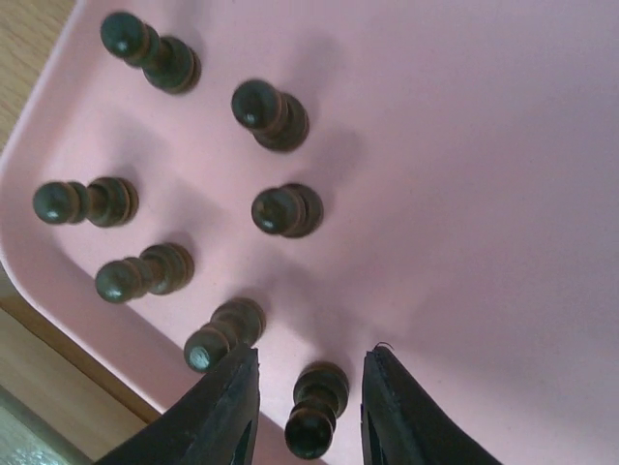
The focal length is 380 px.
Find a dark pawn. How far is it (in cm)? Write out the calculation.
Pixel: (170, 65)
Opposite edges: (103, 21), (196, 82)
Size in the image = sqrt((196 - 103)^2 + (82 - 21)^2) = 111 px
True size: about 2.7 cm
Distance = focal length * true size / size in the image = 380 * 2.7 / 111 = 9.2 cm
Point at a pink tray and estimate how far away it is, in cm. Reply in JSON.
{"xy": [458, 157], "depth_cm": 9.9}
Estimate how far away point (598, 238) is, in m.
0.094
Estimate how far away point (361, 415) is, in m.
0.107
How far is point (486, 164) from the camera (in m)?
0.098
